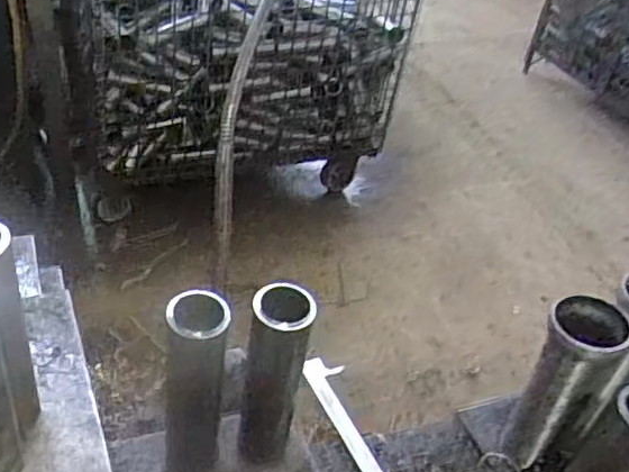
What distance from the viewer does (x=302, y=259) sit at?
2.199m

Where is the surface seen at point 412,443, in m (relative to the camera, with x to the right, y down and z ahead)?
(0.091, 0.198, 0.682)

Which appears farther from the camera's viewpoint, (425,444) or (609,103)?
(609,103)

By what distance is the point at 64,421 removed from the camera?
53.7 centimetres

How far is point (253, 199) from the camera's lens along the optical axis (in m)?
2.124

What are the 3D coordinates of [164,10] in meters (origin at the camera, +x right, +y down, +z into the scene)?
(-0.403, -0.605, 1.814)

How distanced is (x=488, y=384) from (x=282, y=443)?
52.46 inches

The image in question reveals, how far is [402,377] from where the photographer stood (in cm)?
187.5

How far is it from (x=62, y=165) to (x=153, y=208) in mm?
425

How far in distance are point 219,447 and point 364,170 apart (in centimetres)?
185.1

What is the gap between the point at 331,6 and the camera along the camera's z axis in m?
1.884

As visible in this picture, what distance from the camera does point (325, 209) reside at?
93.50 inches

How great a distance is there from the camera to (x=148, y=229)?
2.029 metres

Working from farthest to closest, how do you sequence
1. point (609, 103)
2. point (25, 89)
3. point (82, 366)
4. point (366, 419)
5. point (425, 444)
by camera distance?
1. point (609, 103)
2. point (25, 89)
3. point (366, 419)
4. point (425, 444)
5. point (82, 366)

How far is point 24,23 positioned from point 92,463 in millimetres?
1788

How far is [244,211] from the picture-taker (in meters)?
2.122

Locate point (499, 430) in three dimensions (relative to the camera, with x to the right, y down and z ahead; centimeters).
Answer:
(17.0, 18.4, 68.7)

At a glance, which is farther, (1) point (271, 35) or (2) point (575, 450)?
(1) point (271, 35)

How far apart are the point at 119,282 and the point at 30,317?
1395mm

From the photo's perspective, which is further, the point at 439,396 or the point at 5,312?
the point at 439,396

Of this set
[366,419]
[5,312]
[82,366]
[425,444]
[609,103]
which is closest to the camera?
[5,312]

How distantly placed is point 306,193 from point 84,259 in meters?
0.770

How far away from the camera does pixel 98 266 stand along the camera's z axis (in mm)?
2044
